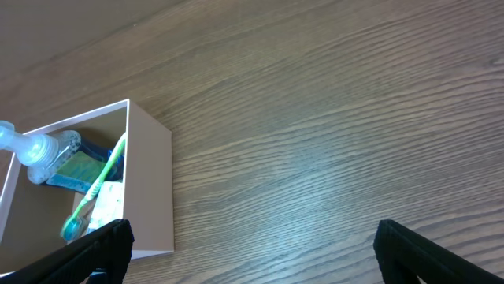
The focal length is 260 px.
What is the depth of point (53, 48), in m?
0.590
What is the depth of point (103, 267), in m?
0.082
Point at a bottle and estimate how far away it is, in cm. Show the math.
Pixel: (64, 160)
Edge pixels: (45, 184), (56, 133)
Size in the image = sqrt((56 - 45)^2 + (184 - 133)^2) = 52 px
Real size ≈ 6.8 cm
Distance = focal length * real size / size in the image = 260 * 6.8 / 52 = 34.0 cm
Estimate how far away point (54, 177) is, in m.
0.331
